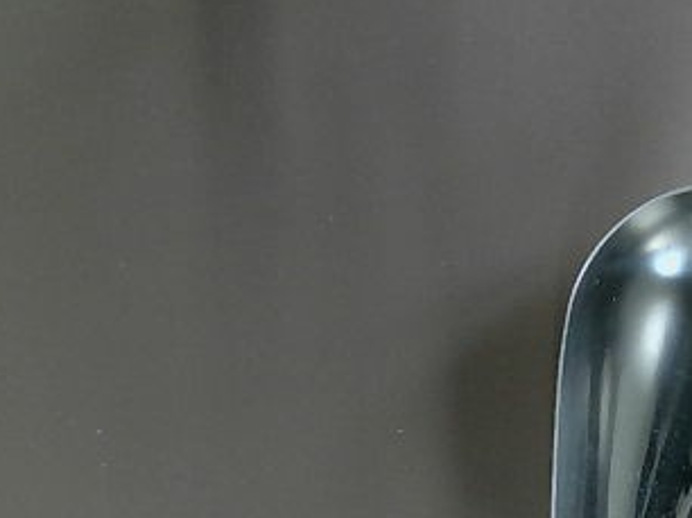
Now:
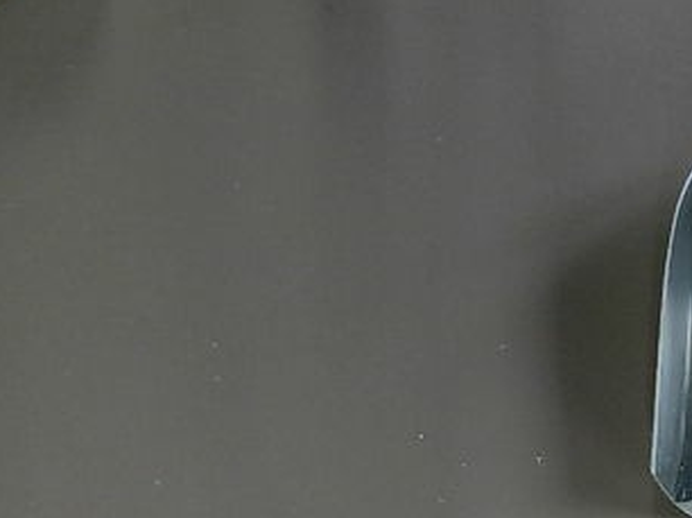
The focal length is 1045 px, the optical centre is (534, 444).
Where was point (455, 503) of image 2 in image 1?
out of view
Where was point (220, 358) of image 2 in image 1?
[106, 446]
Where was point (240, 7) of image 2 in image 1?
[121, 81]
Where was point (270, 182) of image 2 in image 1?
[156, 262]
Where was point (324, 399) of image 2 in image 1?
[216, 487]
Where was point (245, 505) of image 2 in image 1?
out of view
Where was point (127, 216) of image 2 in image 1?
[5, 298]
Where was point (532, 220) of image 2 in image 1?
[429, 302]
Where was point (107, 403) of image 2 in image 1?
out of view
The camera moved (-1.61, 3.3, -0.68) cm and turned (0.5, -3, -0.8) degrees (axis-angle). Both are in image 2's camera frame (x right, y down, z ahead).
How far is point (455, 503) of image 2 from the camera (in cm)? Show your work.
Match in image 1: out of view, so can't triangulate
Depth ≈ 37.7 cm
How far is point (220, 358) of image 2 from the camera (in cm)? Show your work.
Match in image 1: (106, 446)
Lens distortion: small
With the camera's turn undone = (106, 446) rotated by (-0.5, 3, 0.8) degrees = (169, 450)
Shift in y = 450 - 358 = 92 px
Pixels from centre = 450 - 444 = 6 px
Depth = (focal length * move down - pixels from centre * move ahead) / shift = (1045 * 3.3 - 6 * (-0.68)) / 92 = (3448.5 - (-4.08)) / 92 = 3452.58 / 92 = 37.5 cm
